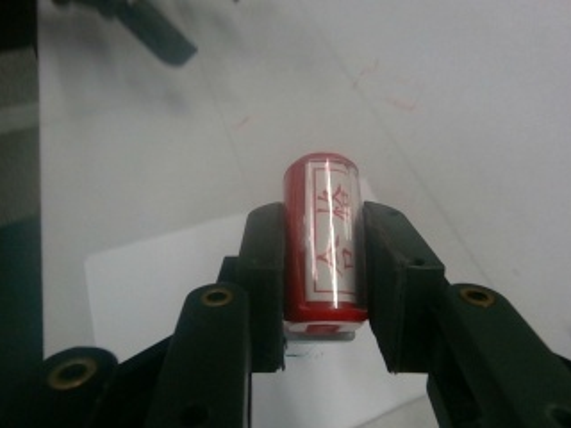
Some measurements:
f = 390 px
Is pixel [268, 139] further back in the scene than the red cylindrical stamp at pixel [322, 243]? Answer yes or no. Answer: yes
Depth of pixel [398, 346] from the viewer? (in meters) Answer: Pixel [398, 346] sits about 0.076 meters away.
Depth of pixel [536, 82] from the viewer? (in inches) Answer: About 10.3 inches.
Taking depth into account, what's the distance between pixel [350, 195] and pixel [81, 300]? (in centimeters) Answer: Just about 14.2 centimeters.
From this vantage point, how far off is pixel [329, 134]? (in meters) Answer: It's about 0.234 meters away.
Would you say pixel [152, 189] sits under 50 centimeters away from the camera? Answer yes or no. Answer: yes
